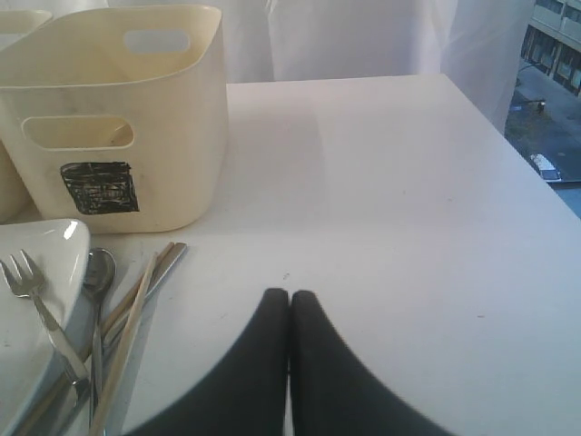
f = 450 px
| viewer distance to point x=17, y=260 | 35 centimeters |
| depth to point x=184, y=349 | 29 centimeters |
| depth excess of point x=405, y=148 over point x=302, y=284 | 16 centimeters |
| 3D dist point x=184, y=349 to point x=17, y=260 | 16 centimeters |
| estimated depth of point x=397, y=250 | 36 centimeters |
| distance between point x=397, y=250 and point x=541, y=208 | 14 centimeters |
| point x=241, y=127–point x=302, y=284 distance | 28 centimeters |
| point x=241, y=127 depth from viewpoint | 56 centimeters |
